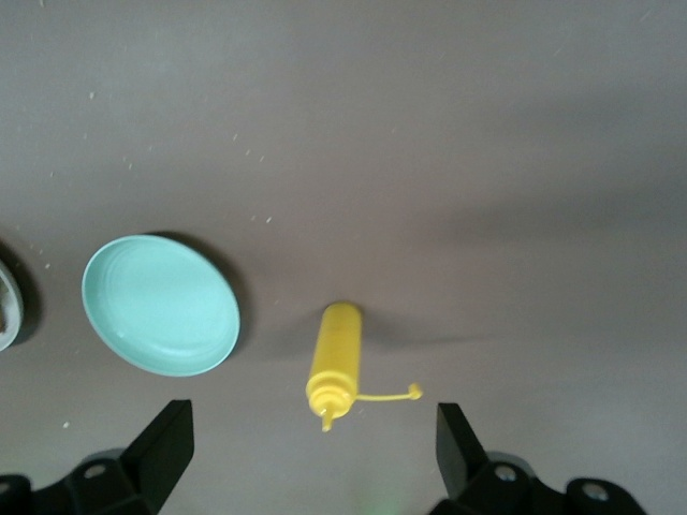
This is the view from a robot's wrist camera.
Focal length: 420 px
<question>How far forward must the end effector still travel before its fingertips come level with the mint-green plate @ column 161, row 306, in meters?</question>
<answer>0.366</answer>
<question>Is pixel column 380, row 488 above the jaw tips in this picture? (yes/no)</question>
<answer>no</answer>
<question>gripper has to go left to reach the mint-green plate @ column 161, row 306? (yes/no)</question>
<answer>yes</answer>
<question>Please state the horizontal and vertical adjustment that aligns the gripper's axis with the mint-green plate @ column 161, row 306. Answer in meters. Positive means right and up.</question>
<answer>-0.222, -0.043</answer>
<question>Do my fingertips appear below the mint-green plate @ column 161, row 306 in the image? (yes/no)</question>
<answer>yes</answer>
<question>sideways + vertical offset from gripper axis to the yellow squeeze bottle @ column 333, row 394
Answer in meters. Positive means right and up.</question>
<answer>0.001, -0.087</answer>
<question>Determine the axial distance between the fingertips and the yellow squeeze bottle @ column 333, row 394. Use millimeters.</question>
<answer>203</answer>
